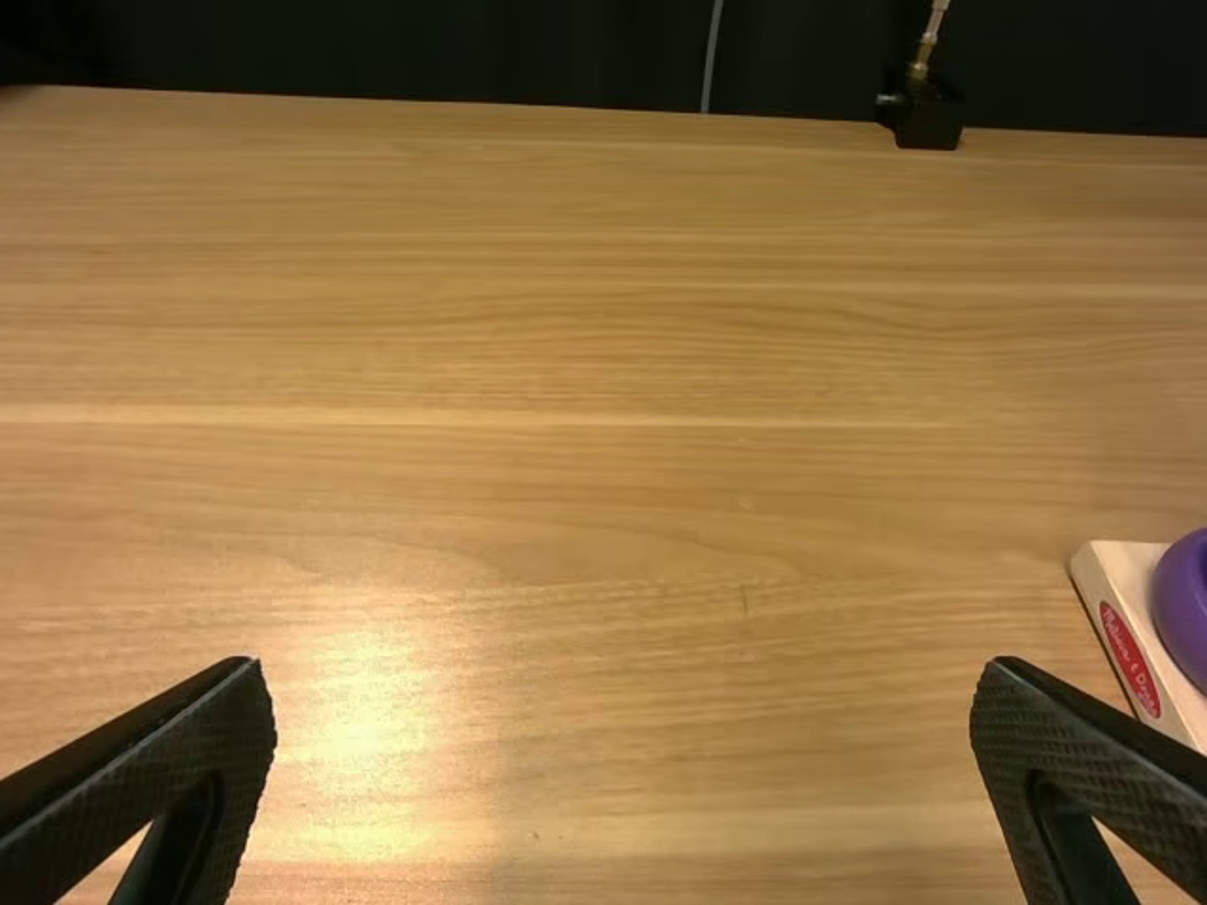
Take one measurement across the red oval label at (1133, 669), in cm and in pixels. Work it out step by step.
Real size ~ 3.8 cm
Edge pixels: (1103, 602), (1155, 717)
Apparent size = sqrt((1155 - 1103)**2 + (717 - 602)**2) = 126 px
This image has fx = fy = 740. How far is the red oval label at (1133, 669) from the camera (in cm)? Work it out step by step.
Depth = focal length * real size / apparent size = 740 * 3.8 / 126 = 22.3 cm
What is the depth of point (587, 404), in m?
0.318
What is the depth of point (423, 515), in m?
0.268
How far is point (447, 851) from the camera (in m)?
0.188
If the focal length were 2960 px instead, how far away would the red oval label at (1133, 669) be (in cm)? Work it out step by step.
Depth = focal length * real size / apparent size = 2960 * 3.8 / 126 = 89.3 cm
